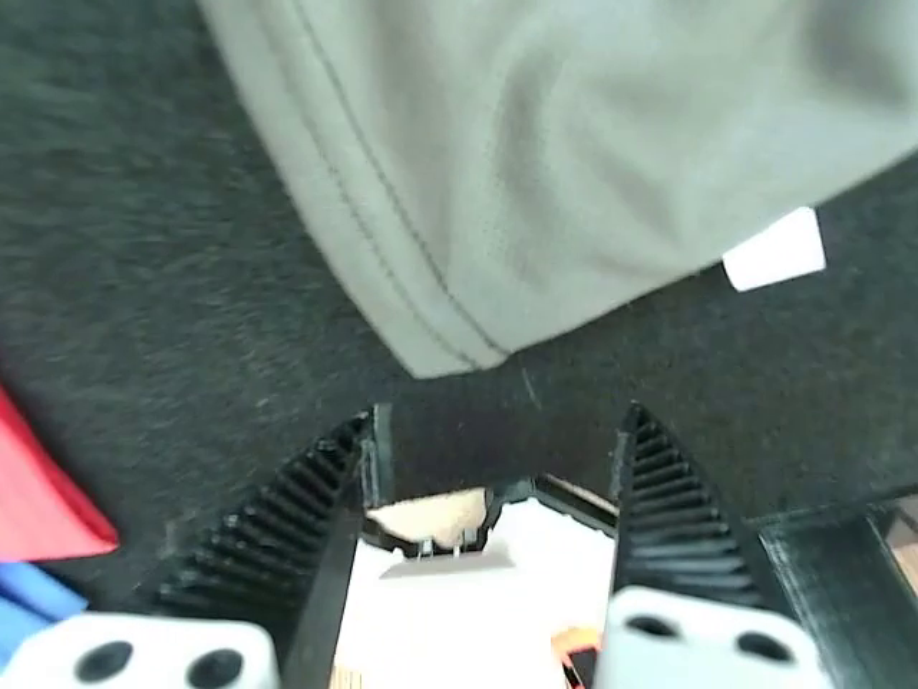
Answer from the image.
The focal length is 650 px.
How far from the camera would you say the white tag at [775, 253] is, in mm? 137 millimetres
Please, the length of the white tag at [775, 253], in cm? 2.0 centimetres
